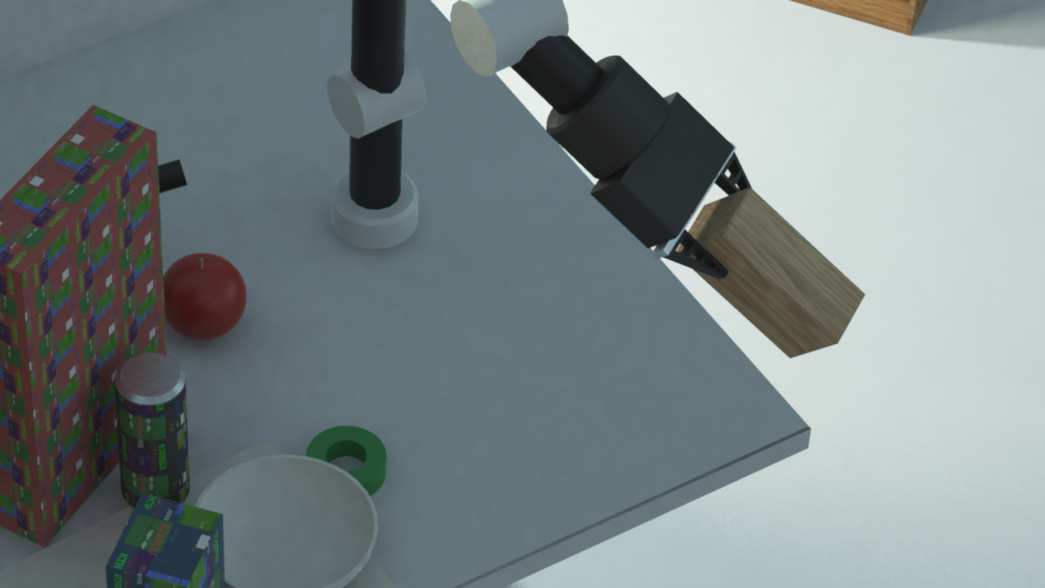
Q: I need the actual distance from the box at (74, 313) to the spot at pixel (52, 504), not the on-screen one. [m] Tell me briefly.
A: 0.18 m
Q: I need the actual distance from the bowl at (292, 523) to the block at (775, 274), not the on-screen one. [m] Tell me briefly.
A: 0.50 m
Q: I need the actual distance from the spot at pixel (887, 565) to the can at (152, 428), not the on-screen one. [m] Tell me briefly.
A: 1.16 m
Q: I need the actual distance from the spot at pixel (63, 404) to the spot at pixel (282, 573), not the on-screen one. [m] Tell me briefly.
A: 0.21 m
Q: I need the actual distance from the spot at pixel (200, 578) to the spot at pixel (25, 480), not the on-screen one. [m] Tell me briefly.
A: 0.20 m
Q: Given 5.4 m, is the can at (152, 428) nearer the camera than that? (yes/no)
A: Yes.
